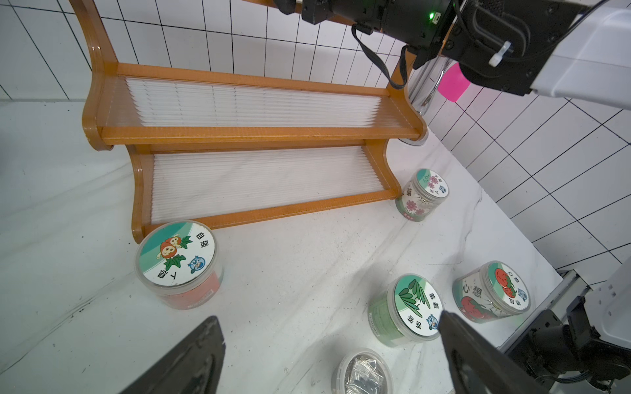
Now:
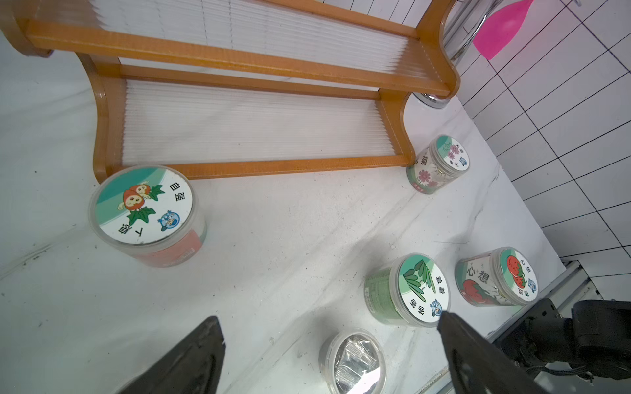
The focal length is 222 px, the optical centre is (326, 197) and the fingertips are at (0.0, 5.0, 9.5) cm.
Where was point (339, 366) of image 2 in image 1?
[349, 385]
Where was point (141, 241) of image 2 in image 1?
[175, 283]
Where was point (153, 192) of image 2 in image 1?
[183, 242]
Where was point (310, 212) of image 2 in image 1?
[313, 248]
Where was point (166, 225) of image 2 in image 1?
[194, 268]
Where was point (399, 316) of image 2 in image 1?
[401, 334]
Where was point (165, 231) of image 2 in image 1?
[194, 273]
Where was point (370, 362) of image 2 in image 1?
[378, 380]
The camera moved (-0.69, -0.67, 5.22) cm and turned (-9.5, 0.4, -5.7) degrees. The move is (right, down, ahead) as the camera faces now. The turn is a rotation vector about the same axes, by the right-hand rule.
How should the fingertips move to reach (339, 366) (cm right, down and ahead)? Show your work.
In image 1: (349, 385)
Lens distortion: small
With the camera's turn undone = (349, 385) rotated by (9.5, -0.4, 5.7) degrees = (330, 330)
Parallax in y = 330 - 366 = -36 px
Pixels from centre = 330 - 197 = 133 px
Depth = (focal length * move down - pixels from centre * move ahead) / parallax = (222 * (-0.67) - 133 * 5.22) / (-36) = (-148.74 - 694.26) / (-36) = -843 / (-36) = 23.4 cm
Right of the camera ~ 1.4 cm
Down from the camera ~ 16.7 cm
From the fingertips = (right, down, depth) - fingertips = (1.4, 16.7, 23.4) - (0.0, 5.0, 9.5) = (1.4, 11.7, 13.9) cm
Between the fingers? no
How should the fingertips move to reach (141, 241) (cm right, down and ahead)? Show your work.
In image 1: (175, 283)
Lens distortion: small
With the camera's turn undone = (175, 283) rotated by (9.5, -0.4, 5.7) degrees = (174, 229)
Parallax in x = 174 - 141 = 33 px
Pixels from centre = 174 - 326 = -152 px
Depth = (focal length * move right - pixels from centre * move ahead) / parallax = (222 * (-0.69) - (-152) * 5.22) / 33 = (-153.18 - (-793.44)) / 33 = 640.26 / 33 = 19.4 cm
Right of the camera ~ -16.2 cm
Down from the camera ~ 3.6 cm
From the fingertips = (right, down, depth) - fingertips = (-16.2, 3.6, 19.4) - (0.0, 5.0, 9.5) = (-16.2, -1.4, 9.9) cm
Between the fingers? no
